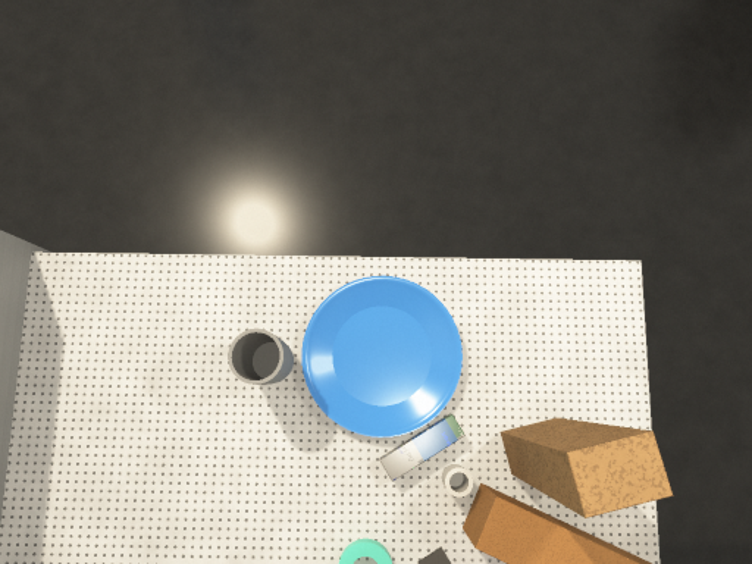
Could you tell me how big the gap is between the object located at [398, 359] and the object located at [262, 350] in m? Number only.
0.01
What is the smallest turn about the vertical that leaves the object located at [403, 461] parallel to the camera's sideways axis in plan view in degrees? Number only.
31
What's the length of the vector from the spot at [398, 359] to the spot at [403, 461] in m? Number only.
0.12
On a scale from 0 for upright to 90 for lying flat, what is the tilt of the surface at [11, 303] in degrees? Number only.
0
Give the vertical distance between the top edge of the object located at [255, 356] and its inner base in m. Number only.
0.10
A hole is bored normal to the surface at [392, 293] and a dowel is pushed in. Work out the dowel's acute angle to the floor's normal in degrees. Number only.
23
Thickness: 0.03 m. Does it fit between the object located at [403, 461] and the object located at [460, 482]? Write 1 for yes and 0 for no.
0
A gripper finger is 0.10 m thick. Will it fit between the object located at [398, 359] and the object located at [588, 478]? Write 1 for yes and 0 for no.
0
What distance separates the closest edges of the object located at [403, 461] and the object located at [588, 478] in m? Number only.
0.04
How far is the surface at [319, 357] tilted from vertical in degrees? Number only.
68
